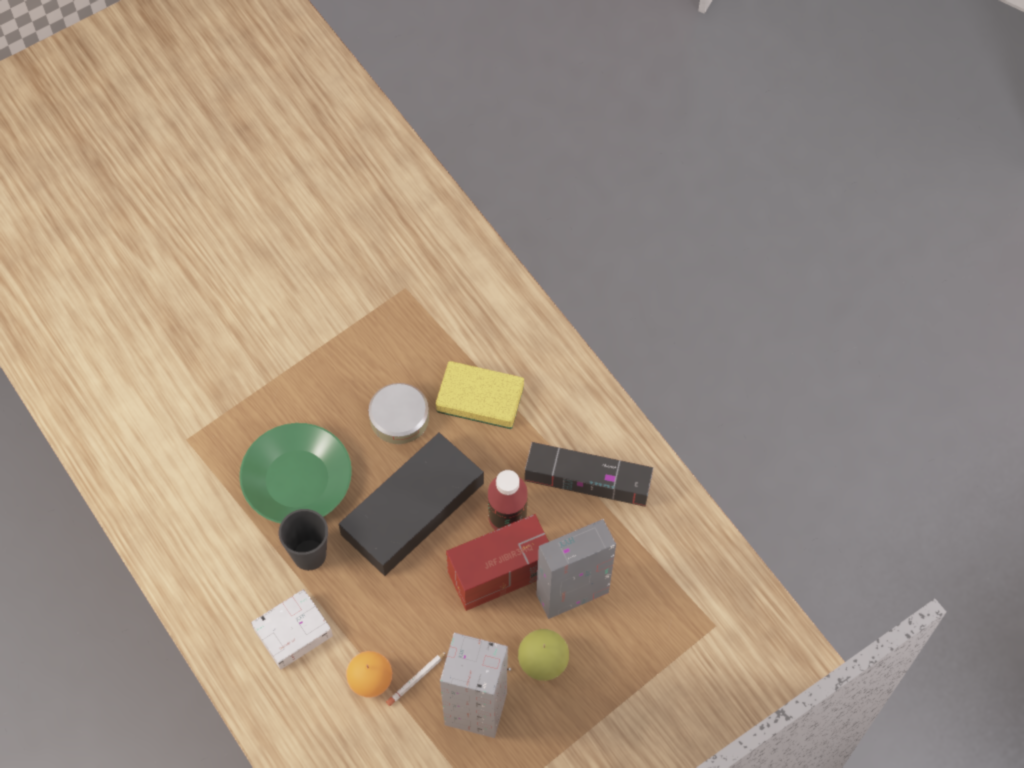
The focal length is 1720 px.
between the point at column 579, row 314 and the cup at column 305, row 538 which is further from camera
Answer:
The point at column 579, row 314.
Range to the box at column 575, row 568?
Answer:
Approx. 7 feet.
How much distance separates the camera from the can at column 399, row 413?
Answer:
Approx. 8 feet.
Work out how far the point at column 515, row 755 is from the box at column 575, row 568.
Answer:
Approx. 1 foot.
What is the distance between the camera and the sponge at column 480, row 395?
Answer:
Approx. 8 feet.
